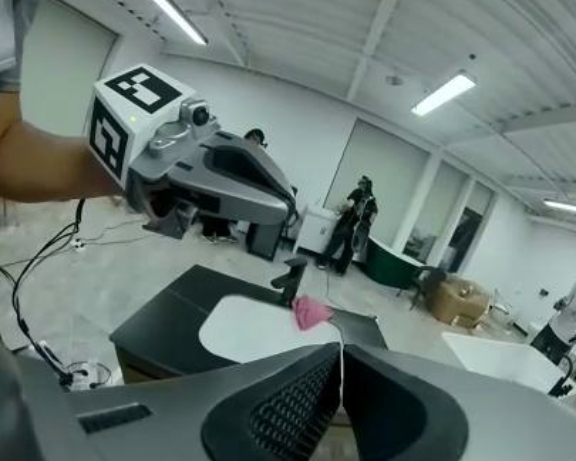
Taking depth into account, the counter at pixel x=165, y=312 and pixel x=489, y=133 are 11.9 ft apart.
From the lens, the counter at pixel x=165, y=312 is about 1.9 ft away.
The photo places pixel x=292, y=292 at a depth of 2.6 ft.
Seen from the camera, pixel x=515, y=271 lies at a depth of 10.4 ft.
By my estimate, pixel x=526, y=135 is 5.0 ft from the camera.
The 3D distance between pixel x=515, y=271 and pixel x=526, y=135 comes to 11.8 ft.
